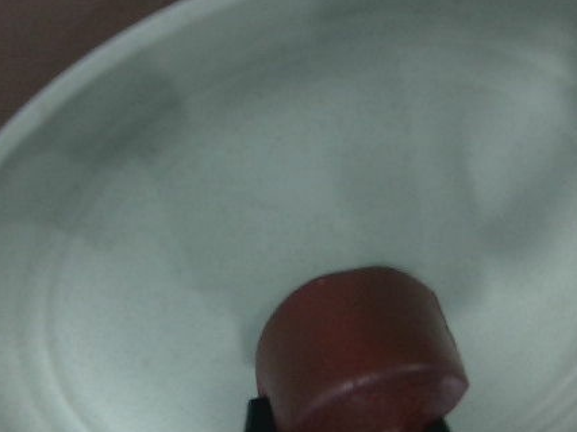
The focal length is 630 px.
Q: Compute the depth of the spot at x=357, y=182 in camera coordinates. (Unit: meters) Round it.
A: 0.14m.
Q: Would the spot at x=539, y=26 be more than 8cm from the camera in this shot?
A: Yes.
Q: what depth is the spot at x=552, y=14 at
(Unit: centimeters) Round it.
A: 11cm.
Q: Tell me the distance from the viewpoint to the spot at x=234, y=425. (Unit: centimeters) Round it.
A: 18cm.
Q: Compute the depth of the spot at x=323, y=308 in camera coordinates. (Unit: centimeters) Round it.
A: 14cm.
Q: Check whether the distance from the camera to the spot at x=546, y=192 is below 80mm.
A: No.
